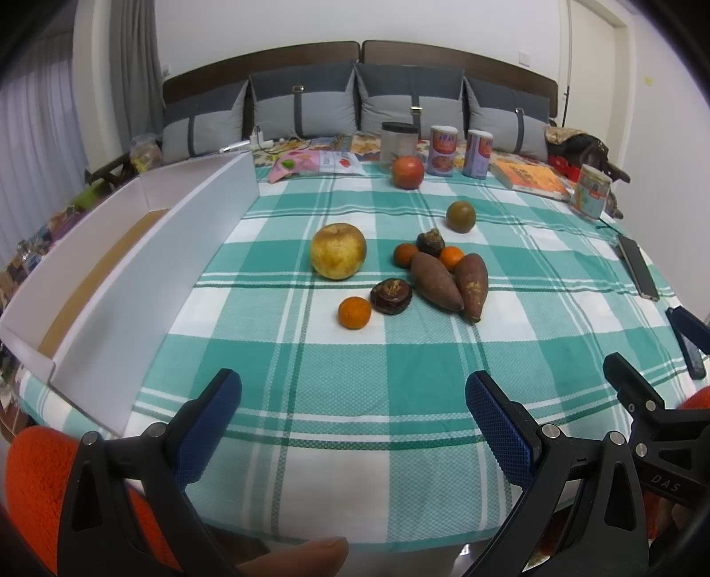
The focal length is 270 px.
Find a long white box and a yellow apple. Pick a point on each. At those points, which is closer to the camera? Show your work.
Long white box: pixel (124, 245), depth ≈ 40.4 cm
Yellow apple: pixel (338, 247), depth ≈ 28.7 cm
Comparison: 28.7 < 40.4
Closer: yellow apple
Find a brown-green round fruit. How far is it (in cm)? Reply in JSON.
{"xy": [459, 215], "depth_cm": 37.5}
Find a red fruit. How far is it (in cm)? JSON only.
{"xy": [408, 169], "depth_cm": 47.7}
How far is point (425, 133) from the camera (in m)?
1.18
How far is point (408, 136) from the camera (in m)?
0.51
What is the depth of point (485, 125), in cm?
113.5
